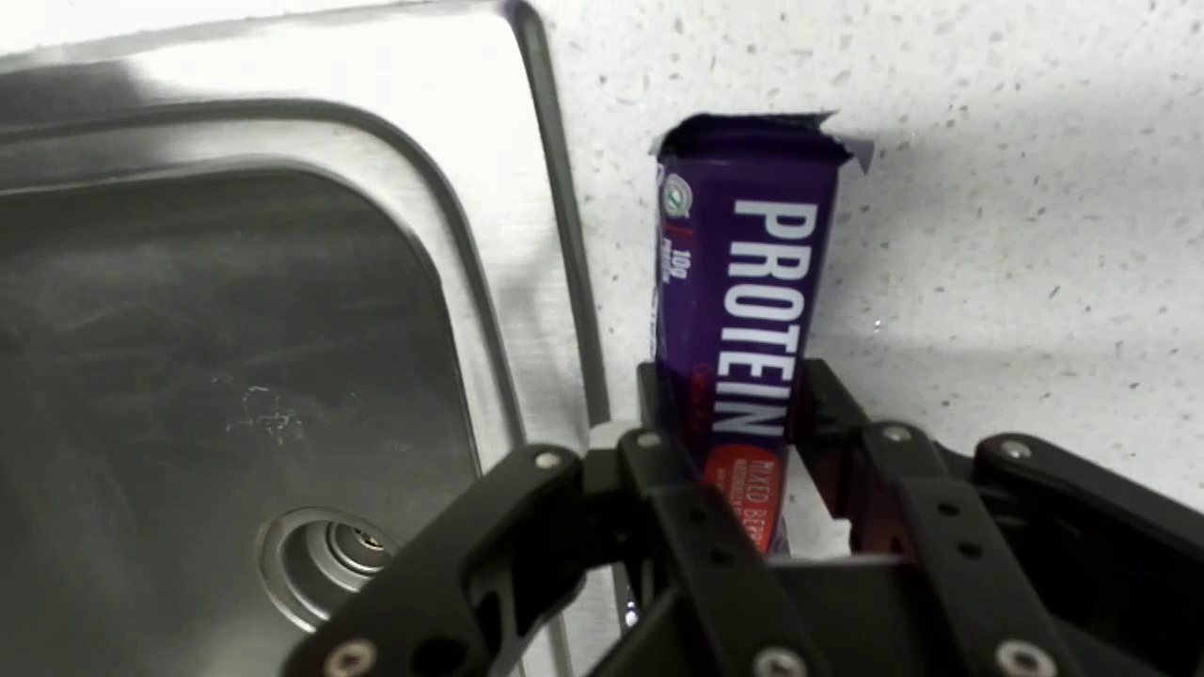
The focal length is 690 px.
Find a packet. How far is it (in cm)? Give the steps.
Location: (743, 283)
Edges: (655, 305), (807, 335)
Size in pixels = √((807 - 655)² + (335 - 305)²) = 155 px
True size ≈ 3.3 cm
Depth = focal length × true size / size in pixels = 690 × 3.3 / 155 = 14.7 cm
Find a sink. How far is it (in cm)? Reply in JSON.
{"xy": [522, 283], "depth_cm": 21.2}
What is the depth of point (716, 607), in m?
0.078
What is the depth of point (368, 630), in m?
0.083
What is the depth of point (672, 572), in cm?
9.0
